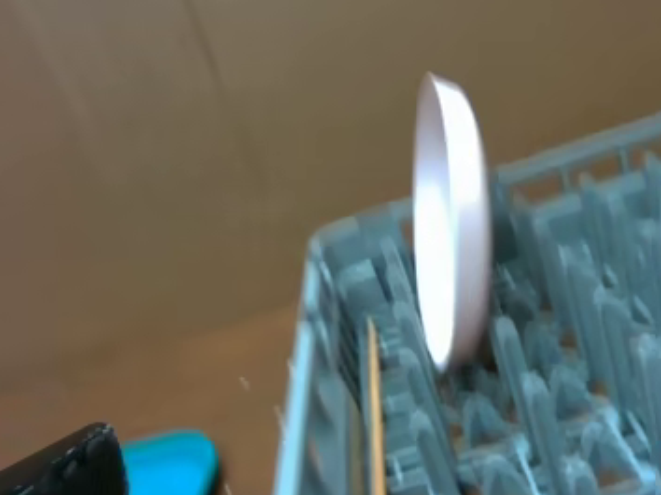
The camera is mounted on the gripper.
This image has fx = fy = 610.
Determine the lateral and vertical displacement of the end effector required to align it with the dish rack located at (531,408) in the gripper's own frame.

Right by 5.3cm, then down by 11.0cm

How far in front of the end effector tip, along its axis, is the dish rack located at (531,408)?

About 14.3cm

